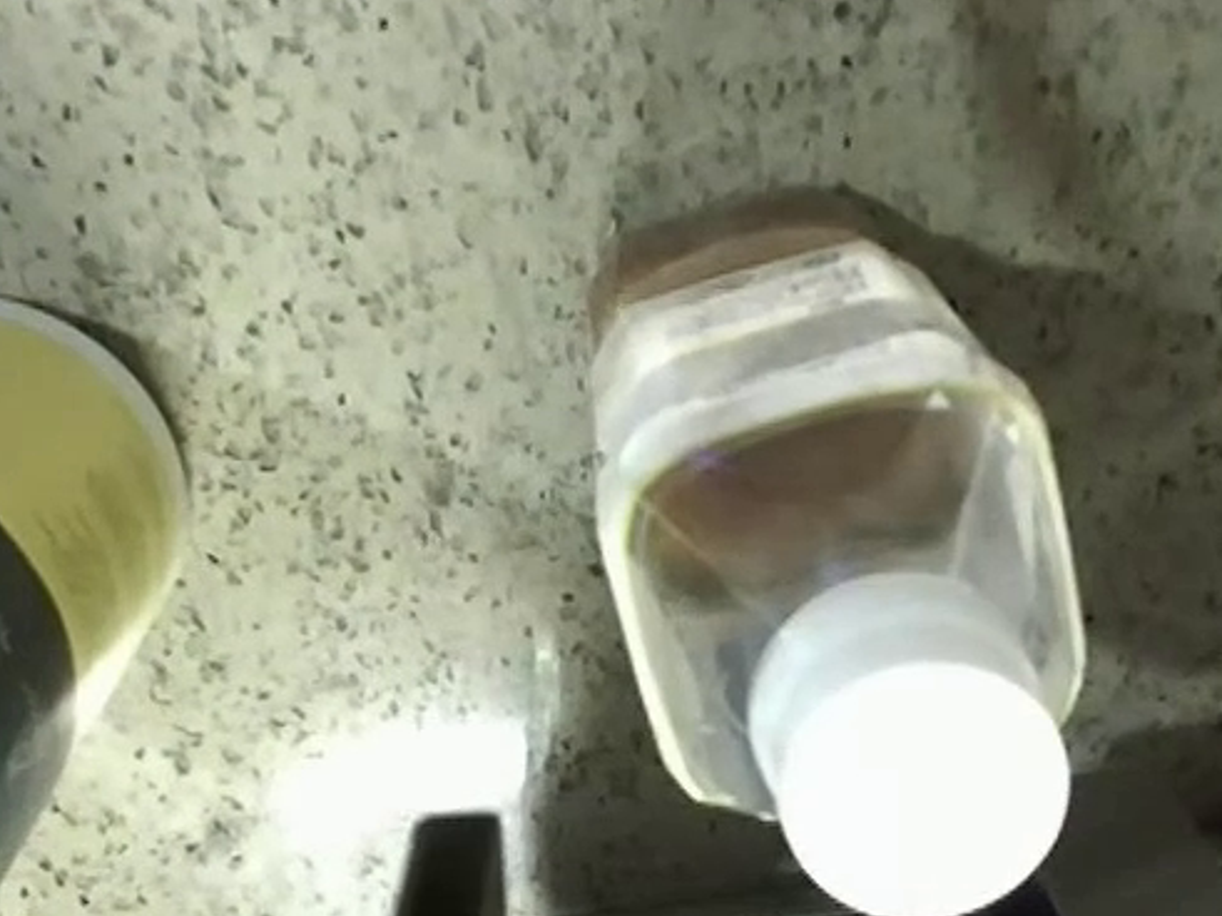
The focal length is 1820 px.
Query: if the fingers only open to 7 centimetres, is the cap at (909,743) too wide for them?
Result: no
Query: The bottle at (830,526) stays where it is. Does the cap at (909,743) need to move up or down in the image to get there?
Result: up
